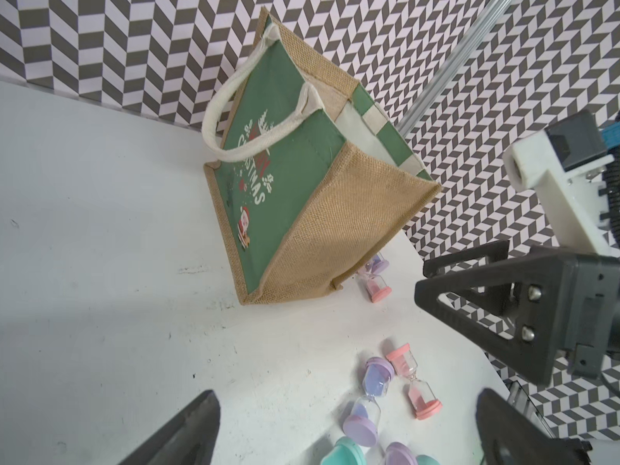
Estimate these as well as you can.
How far away from the viewer does pixel <324, 211> sit?
1: 26.5 centimeters 2: 13.9 centimeters
1

What distance separates pixel <488, 109> from the camera?
1: 41.3 centimeters 2: 64.2 centimeters
2

Estimate depth: pixel <402, 325>.
1: 10.4 centimeters 2: 22.6 centimeters 3: 108.0 centimeters 4: 49.5 centimeters
4

